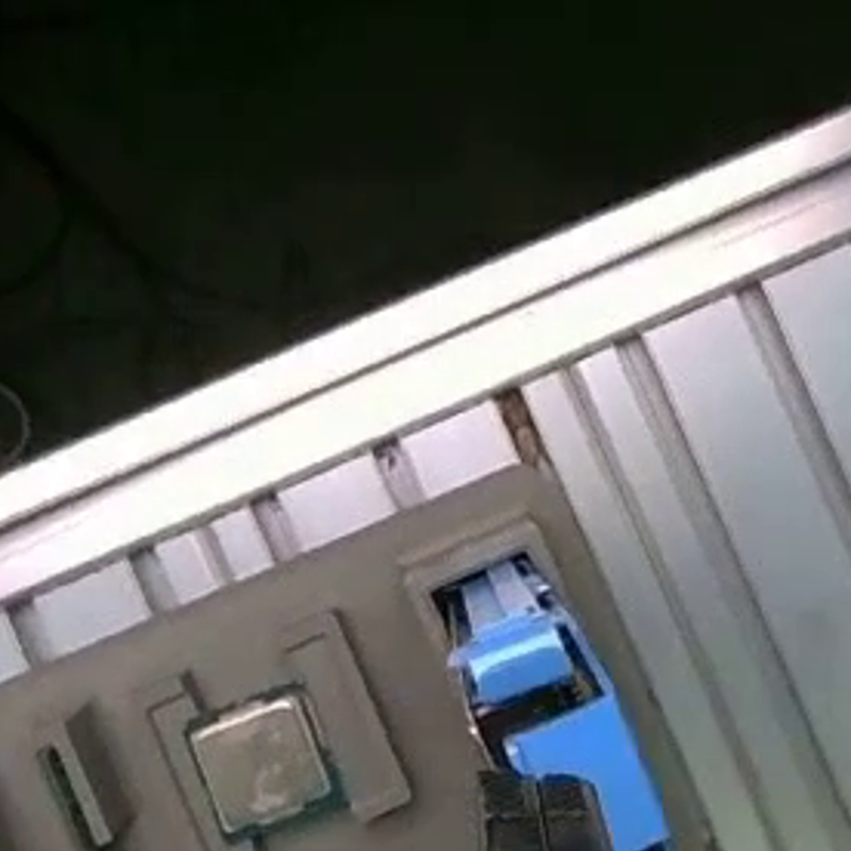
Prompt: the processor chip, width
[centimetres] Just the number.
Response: 3.4

